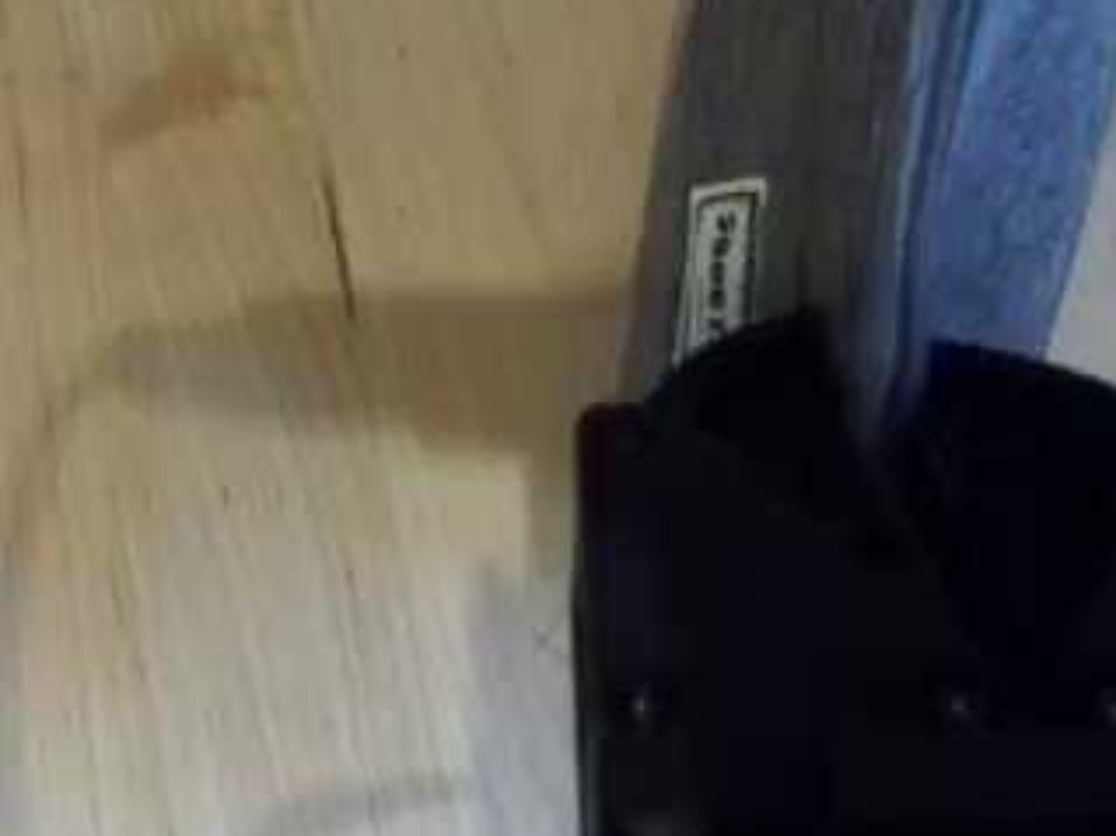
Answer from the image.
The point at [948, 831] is 7.7 in above the tabletop.
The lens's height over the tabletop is 10.6 in.
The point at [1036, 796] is 7.7 in above the tabletop.
